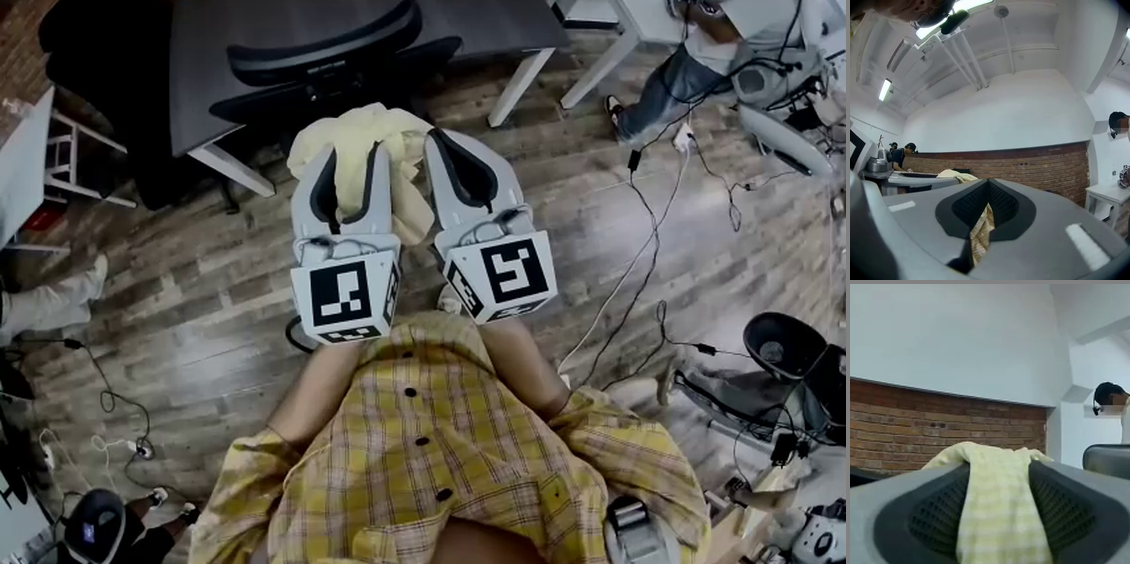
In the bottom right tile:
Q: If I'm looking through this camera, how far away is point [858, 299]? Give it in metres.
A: 0.806 metres.
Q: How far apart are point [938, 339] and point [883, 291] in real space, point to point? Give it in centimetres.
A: 54.1 centimetres.
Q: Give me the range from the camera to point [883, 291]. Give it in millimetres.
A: 876 millimetres.
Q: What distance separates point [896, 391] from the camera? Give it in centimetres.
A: 111.6 centimetres.
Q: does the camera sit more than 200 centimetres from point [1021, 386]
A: No.
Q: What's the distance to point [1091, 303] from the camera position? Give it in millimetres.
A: 1305 millimetres.
